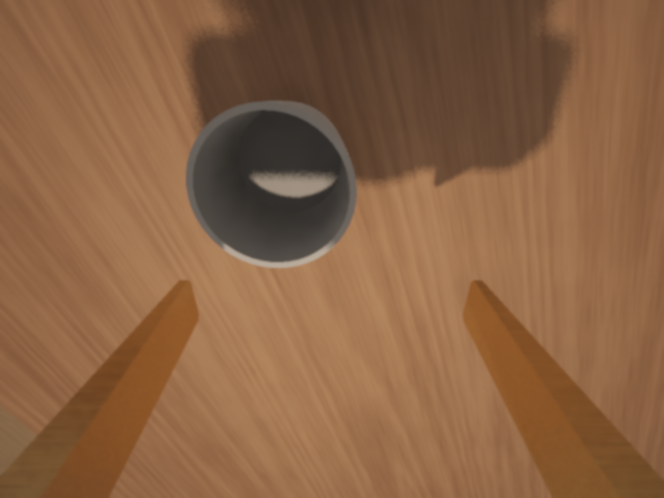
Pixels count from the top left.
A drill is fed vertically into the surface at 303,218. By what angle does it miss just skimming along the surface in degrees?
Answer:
Around 3°
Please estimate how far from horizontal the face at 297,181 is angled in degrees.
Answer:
Around 0°
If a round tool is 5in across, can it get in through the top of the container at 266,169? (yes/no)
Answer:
No
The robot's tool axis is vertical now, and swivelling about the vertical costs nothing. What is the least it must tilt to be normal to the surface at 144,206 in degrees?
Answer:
Around 0°
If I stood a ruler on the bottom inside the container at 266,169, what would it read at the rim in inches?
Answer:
Around 2in
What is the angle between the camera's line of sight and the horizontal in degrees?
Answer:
Around 63°
